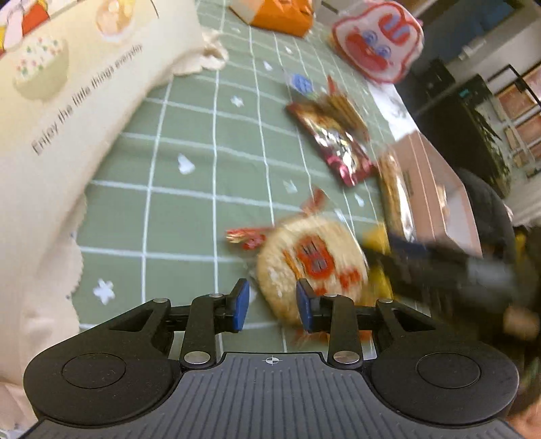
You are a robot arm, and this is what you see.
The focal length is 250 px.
Q: How far is the green checked tablecloth at column 189, row 169 from the round rice cracker pack at column 311, row 267?
(1) 2.2 inches
(2) 1.0 inches
(3) 0.5 inches
(4) 4.7 inches
A: 4
Q: How far apart, point to point, are pixel column 181, row 119 and the cream cartoon-printed bag at column 68, row 111?
(1) 2.3 inches
(2) 4.5 inches
A: 2
Q: Please tell me the depth of the round rice cracker pack at column 311, row 267 as seen from the camera.
(1) 1.8 inches
(2) 6.5 inches
(3) 3.5 inches
A: 2
